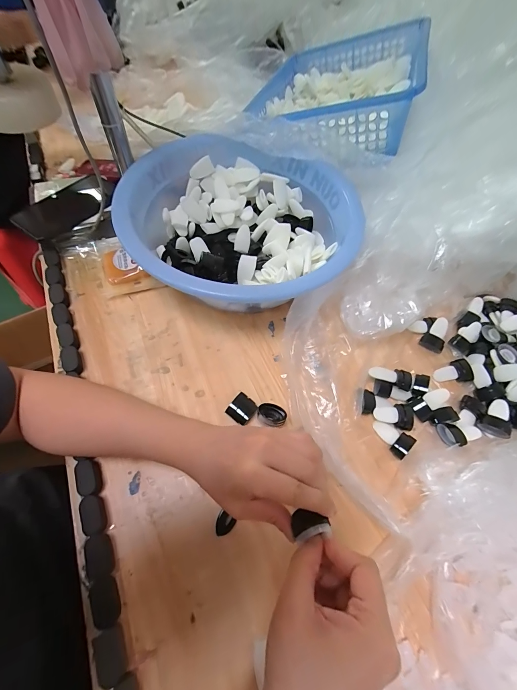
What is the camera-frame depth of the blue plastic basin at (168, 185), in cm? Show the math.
Opposite edges: (113, 194), (356, 257)
Physical span across the line of sight ≈ 38.4 cm
Span in pixels = √((356 - 113)² + (257 - 194)²) = 251 px
Focal length ≈ 290 px
Distance = focal length × physical span / span in pixels = 290 × 38.4 / 251 = 44.4 cm
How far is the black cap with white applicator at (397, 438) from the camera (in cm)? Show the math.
Opposite edges: (372, 423), (410, 450)
Physical span across the line of sight ≈ 5.7 cm
Span in pixels = √((410 - 372)² + (450 - 423)²) = 47 px
Distance = focal length × physical span / span in pixels = 290 × 5.7 / 47 = 35.2 cm
